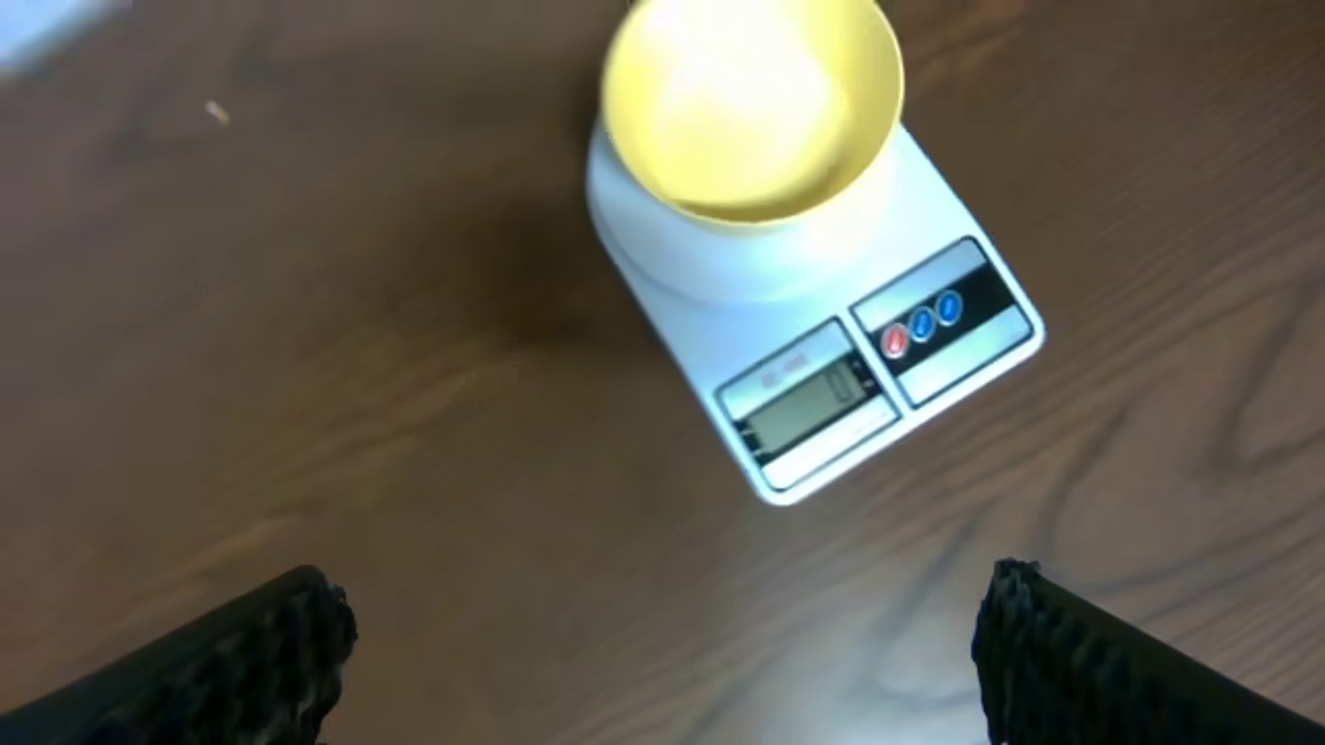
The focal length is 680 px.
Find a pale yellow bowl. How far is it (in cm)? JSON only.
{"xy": [752, 83], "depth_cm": 30.0}
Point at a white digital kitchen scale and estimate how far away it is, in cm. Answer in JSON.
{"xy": [839, 319], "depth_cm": 30.7}
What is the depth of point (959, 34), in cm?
34.9
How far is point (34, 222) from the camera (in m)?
0.39
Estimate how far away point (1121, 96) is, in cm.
33.5
